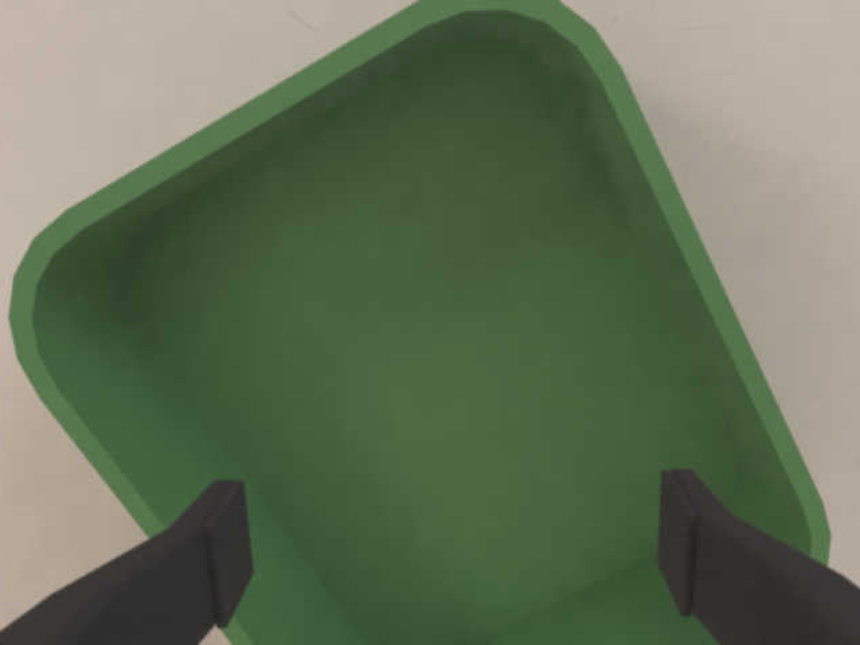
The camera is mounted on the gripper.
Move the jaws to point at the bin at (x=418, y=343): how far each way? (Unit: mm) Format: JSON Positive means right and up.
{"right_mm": -14, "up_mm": 8}
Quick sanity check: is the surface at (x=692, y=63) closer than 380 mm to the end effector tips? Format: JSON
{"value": true}
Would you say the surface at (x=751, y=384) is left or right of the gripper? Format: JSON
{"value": "right"}
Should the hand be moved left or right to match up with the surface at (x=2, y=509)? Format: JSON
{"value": "left"}
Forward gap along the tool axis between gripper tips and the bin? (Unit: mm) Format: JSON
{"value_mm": 100}
